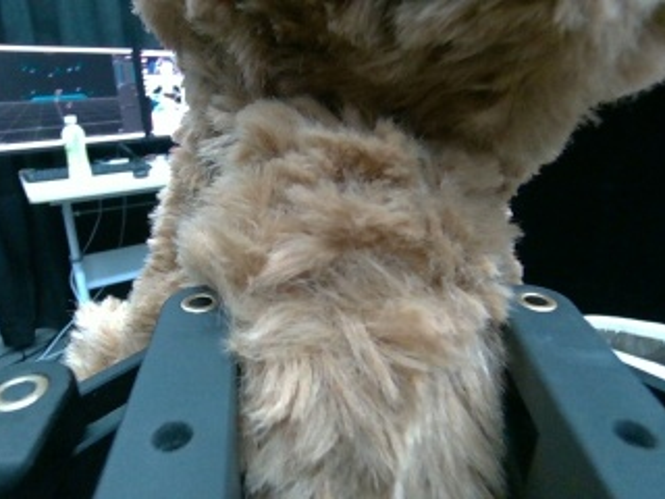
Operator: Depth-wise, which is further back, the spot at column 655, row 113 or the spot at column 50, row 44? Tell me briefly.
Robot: Probably the spot at column 50, row 44.
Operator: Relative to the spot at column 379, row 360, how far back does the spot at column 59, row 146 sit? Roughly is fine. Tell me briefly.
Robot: The spot at column 59, row 146 is 158 centimetres farther back.
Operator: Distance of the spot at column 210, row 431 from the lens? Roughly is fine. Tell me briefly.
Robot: 5 centimetres, roughly.
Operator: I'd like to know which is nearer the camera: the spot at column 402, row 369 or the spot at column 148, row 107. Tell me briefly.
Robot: Should be the spot at column 402, row 369.
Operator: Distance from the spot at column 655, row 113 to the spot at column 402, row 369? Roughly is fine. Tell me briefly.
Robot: Estimated: 113 centimetres.
